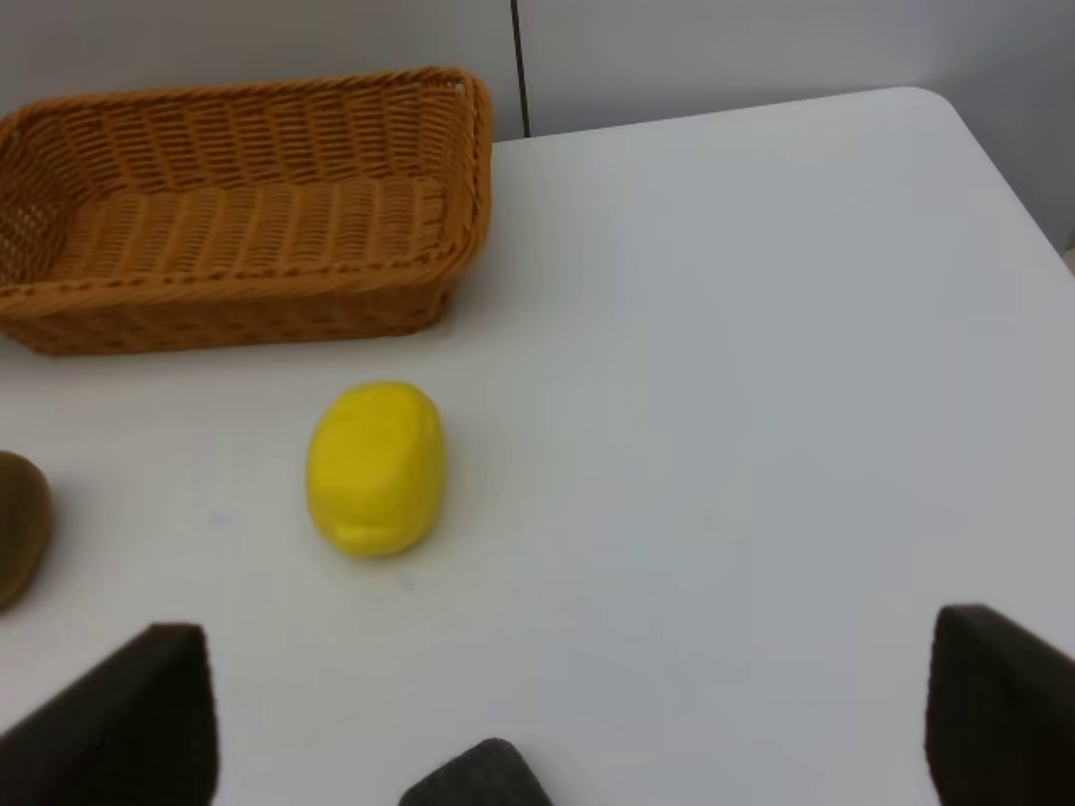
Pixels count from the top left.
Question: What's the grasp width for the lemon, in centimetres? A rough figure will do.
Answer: 6

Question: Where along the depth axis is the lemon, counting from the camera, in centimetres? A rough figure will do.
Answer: 42

